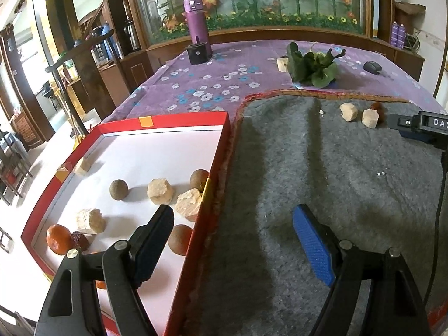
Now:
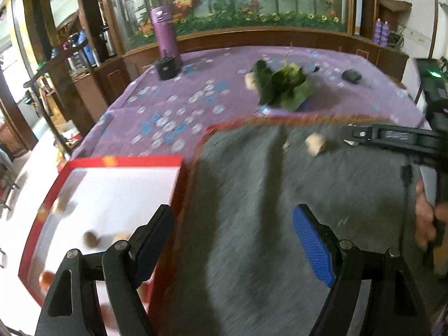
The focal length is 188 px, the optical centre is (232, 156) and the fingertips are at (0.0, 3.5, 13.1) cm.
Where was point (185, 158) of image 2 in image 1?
[228, 116]
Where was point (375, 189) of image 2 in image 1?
[407, 155]
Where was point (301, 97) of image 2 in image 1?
[330, 77]
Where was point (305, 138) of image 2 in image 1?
[337, 107]
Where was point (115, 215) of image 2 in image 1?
[150, 168]
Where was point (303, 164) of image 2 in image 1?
[339, 126]
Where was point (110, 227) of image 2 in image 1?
[143, 179]
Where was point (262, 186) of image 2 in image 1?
[304, 140]
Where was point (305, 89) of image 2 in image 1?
[334, 69]
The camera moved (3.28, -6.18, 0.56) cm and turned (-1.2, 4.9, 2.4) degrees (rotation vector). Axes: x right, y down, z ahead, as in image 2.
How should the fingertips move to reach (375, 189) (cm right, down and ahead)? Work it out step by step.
Match in image 1: (407, 155)
Lens distortion: too large to triangulate
Depth by eye ≈ 19.3 cm
Right of the camera ≈ 19.0 cm
Down from the camera ≈ 4.4 cm
From the fingertips = (right, down, depth) − fingertips = (19.0, 4.4, 19.3) − (0.0, 3.5, 13.1) = (19.0, 0.9, 6.2) cm
Between the fingers? no
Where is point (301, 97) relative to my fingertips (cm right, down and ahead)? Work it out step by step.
Match in image 1: (330, 77)
Lens distortion: too large to triangulate
Depth by eye ≈ 29.0 cm
Right of the camera ≈ 11.6 cm
Down from the camera ≈ -9.8 cm
From the fingertips = (right, down, depth) − fingertips = (11.6, -9.8, 29.0) − (0.0, 3.5, 13.1) = (11.6, -13.3, 15.9) cm
Between the fingers? no
